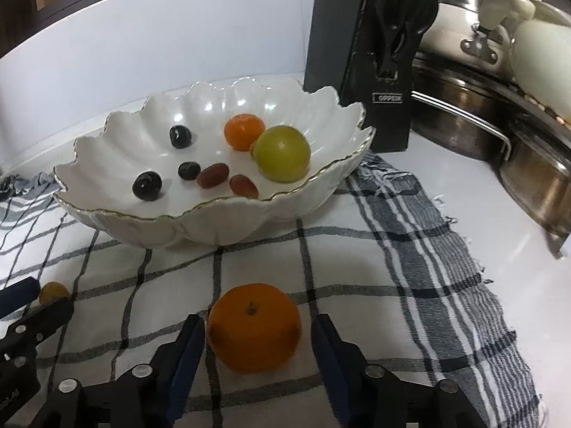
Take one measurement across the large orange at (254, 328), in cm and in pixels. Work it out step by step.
Real span ~ 4.4 cm
Opposite edges: (251, 283), (257, 373)
Span in pixels = sqrt((257 - 251)**2 + (373 - 283)**2) = 90 px
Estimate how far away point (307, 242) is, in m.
0.189
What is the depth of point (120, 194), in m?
0.231
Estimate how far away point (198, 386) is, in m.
0.126
